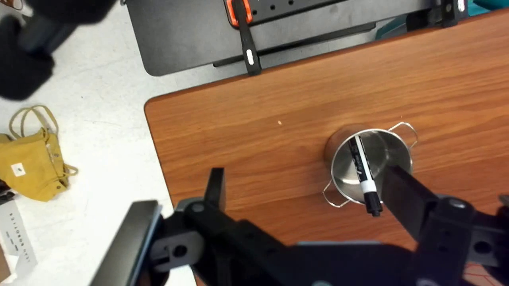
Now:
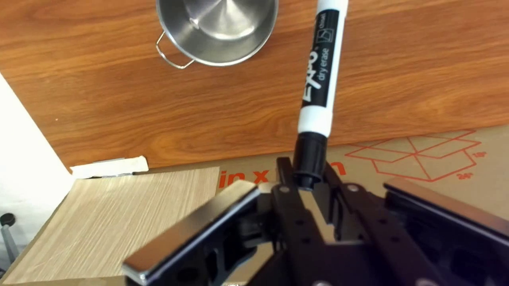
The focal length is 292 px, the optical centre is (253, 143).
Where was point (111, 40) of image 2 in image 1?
[267, 186]
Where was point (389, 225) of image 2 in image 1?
on the gripper
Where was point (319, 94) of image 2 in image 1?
moved
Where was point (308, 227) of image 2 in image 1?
on the gripper
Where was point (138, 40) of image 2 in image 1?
[287, 185]
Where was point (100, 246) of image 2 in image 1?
out of view
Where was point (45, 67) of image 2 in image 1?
hidden
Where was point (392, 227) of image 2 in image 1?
on the gripper
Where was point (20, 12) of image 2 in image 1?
[208, 170]
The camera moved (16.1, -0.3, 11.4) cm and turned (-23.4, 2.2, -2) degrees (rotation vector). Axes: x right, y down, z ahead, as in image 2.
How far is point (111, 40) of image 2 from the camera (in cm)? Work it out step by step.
Match in image 1: (267, 186)
Lens distortion: small
With the camera's turn undone = (267, 186) rotated by (23.4, -2.2, 2) degrees = (256, 65)
Shift in x = 256 - 111 = 145 px
Pixels from centre = 256 - 253 = 3 px
Depth = (focal length * move right - pixels from centre * move ahead) / shift = (292 * 16.1 - 3 * 11.4) / 145 = (4701.2 - 34.2) / 145 = 4667 / 145 = 32.2 cm
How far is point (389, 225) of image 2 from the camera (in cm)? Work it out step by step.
Match in image 1: it moves with the camera, so can't triangulate
Depth by eye ~ 9.4 cm
